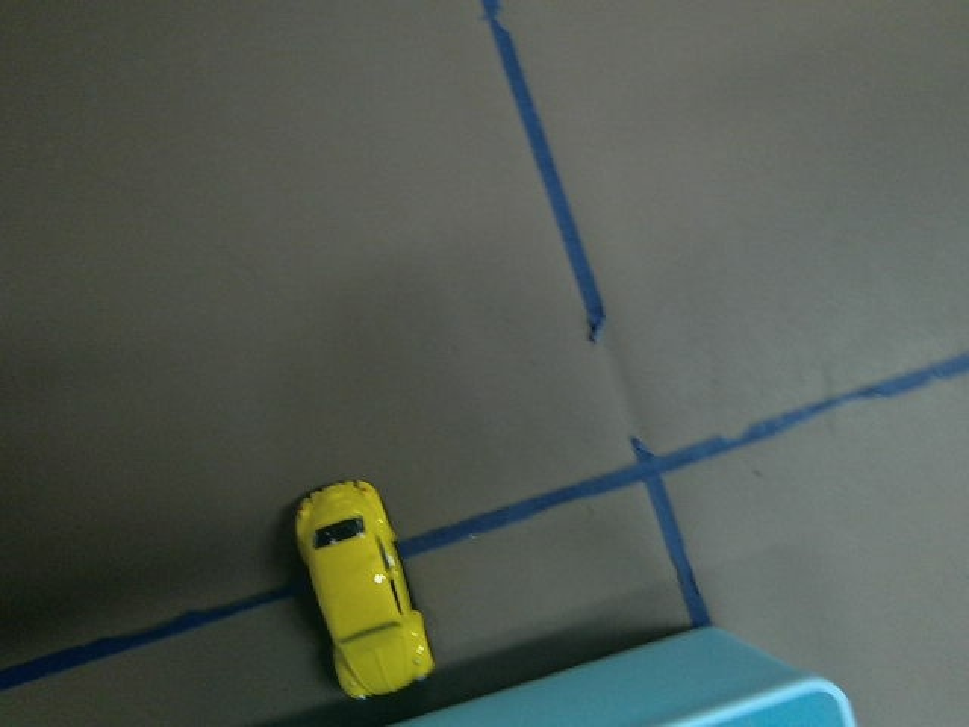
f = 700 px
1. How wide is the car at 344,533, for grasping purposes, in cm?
Probably around 4 cm.
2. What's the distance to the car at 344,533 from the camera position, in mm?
I'd say 343 mm.
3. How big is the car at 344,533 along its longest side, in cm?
around 11 cm
